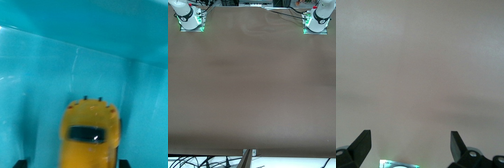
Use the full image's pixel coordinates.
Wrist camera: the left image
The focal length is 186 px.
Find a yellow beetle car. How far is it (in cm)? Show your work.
Pixel: (89, 165)
Endpoints: (60, 152), (117, 154)
Apparent span = sqrt((117 - 60)^2 + (154 - 152)^2) = 57 px
Actual span ≈ 4.1 cm
Depth = focal length * actual span / apparent span = 186 * 4.1 / 57 = 13.4 cm
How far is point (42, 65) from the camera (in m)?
0.14
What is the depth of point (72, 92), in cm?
15.3
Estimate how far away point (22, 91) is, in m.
0.14
